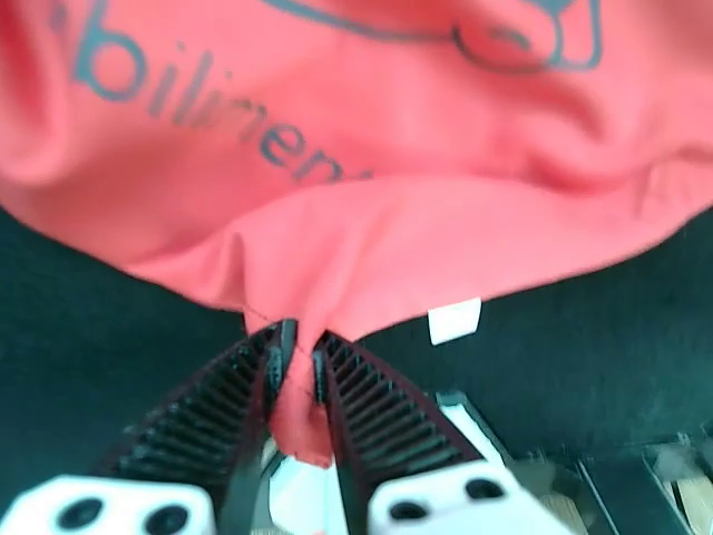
Can you tell how much farther the camera is from the point at <214, 292> than from the point at <396, 424>? (in inches) Return JSON. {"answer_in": 2}
Compute the depth of the white tag located at <455, 321> in camera coordinates. (in inches) Return JSON. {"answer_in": 7}
Is the point at <615, 444> in front of the point at <481, 204>, as seen from the camera? Return JSON. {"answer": false}
how far is it the white tag located at <455, 321> to the point at <591, 202>
(in inches) Return JSON. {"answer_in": 2}
Quick one: the point at <594, 414> or the point at <418, 414>, which is farther out from the camera? Return JSON. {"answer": "point at <594, 414>"}
Give me the depth of the point at <591, 202>. (in inches) Return JSON. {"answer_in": 6}
